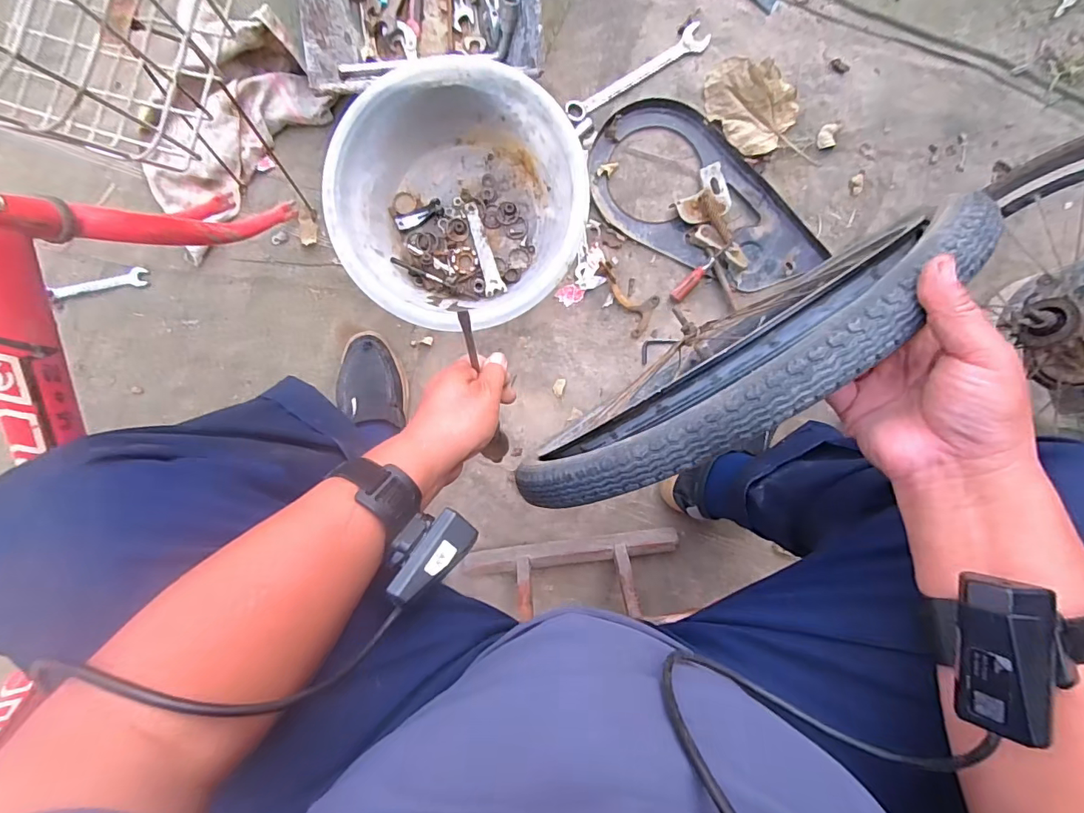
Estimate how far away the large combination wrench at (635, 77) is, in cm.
73.9
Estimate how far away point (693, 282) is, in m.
0.729
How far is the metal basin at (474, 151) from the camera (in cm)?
68.2
